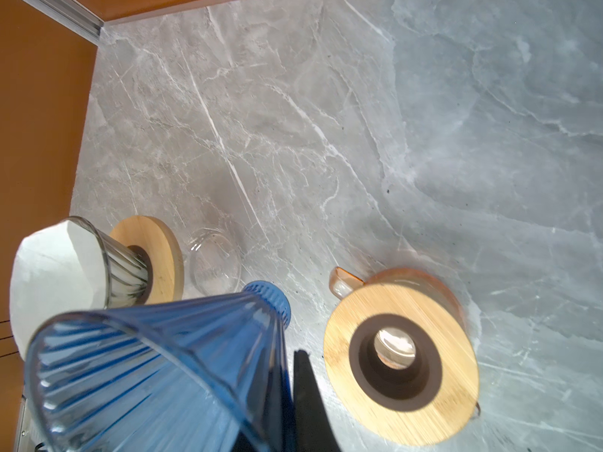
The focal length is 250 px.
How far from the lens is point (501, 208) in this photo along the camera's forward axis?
24.4 cm

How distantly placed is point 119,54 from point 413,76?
0.554 m

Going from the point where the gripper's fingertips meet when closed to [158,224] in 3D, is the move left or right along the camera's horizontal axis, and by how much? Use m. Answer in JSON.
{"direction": "left", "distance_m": 0.139}

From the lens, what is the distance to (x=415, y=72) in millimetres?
276

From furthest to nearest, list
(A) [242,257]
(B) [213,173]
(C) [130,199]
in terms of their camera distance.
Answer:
(C) [130,199] > (B) [213,173] > (A) [242,257]

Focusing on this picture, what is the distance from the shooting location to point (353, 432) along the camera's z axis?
287mm

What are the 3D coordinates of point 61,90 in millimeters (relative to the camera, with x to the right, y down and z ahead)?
(-514, -273, 514)

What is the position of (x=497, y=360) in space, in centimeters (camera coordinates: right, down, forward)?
(17.7, 11.3, 24.1)

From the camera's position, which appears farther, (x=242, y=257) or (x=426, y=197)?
(x=242, y=257)

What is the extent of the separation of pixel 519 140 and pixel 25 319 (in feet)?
1.478

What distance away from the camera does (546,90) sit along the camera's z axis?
23.4 cm

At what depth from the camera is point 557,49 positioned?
0.762 feet

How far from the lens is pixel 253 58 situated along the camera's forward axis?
1.172 ft

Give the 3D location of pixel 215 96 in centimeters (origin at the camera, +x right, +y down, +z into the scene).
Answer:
(-13.3, -18.8, 38.1)

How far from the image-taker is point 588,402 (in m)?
0.218

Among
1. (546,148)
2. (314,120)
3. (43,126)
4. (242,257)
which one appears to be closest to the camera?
(546,148)

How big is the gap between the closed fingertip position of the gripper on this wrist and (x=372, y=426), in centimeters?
13.5

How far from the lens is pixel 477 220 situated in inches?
9.84

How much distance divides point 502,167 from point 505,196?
0.084ft

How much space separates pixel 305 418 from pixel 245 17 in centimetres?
46.0

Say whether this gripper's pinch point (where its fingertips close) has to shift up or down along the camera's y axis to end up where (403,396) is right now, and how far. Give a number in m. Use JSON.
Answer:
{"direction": "down", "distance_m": 0.061}

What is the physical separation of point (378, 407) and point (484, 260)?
16.1cm

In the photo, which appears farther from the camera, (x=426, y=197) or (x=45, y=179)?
(x=45, y=179)

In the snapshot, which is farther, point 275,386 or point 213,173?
point 213,173

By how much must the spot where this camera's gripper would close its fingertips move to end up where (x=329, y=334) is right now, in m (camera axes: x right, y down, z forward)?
(0.026, 0.030, 0.104)

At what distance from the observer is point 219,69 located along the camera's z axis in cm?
38.0

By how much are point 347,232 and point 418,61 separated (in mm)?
190
